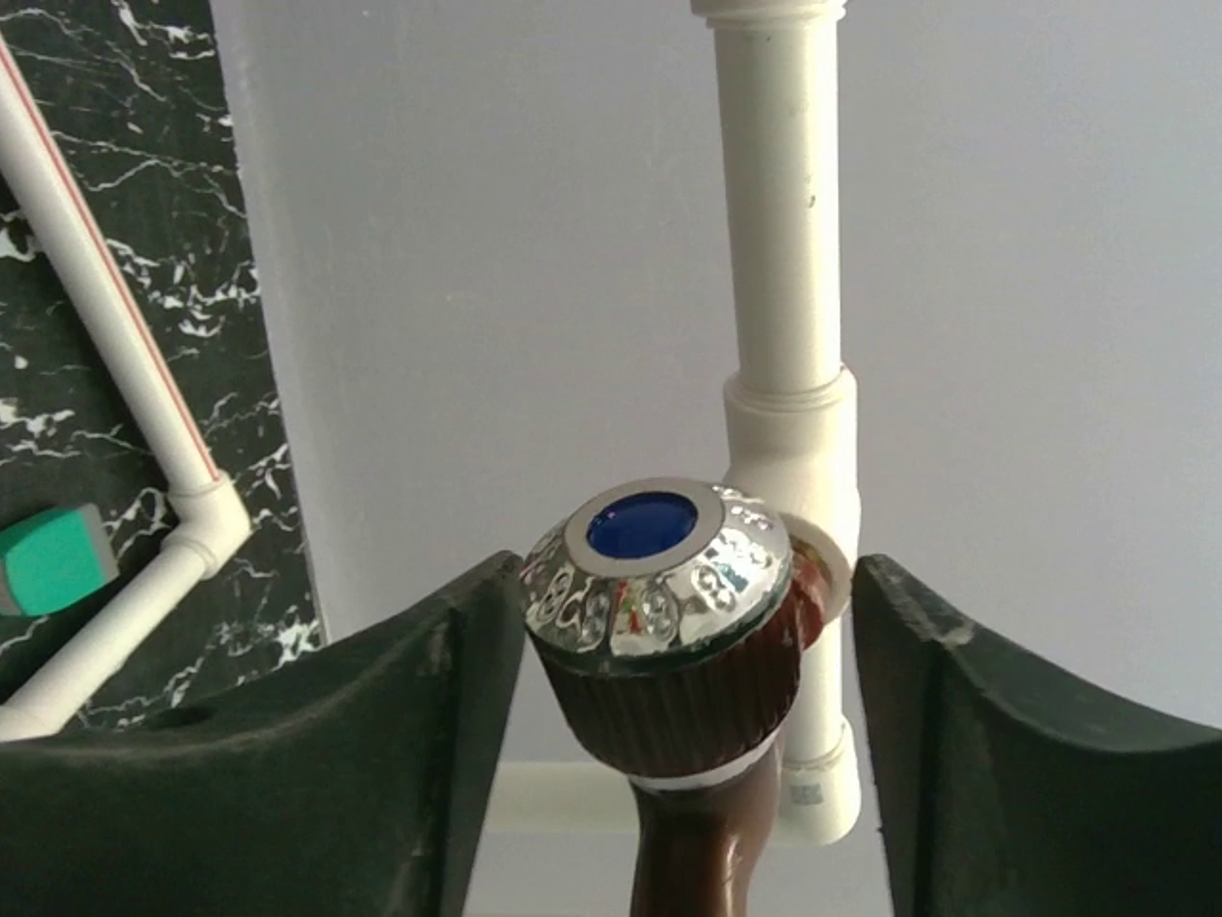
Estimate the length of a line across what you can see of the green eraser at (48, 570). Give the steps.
Real size ≈ 4.5 cm
Opposite edges: (29, 519), (62, 608)
Size in pixels = √((62 − 29)² + (608 − 519)²) = 95 px
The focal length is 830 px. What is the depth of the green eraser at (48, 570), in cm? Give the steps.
Distance from the camera = focal length × real size / size in pixels = 830 × 4.5 / 95 = 39.3 cm
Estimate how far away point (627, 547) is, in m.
0.119
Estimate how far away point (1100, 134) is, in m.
0.541
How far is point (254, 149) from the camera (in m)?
0.573
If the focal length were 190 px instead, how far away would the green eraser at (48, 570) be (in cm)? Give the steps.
Distance from the camera = focal length × real size / size in pixels = 190 × 4.5 / 95 = 9.0 cm
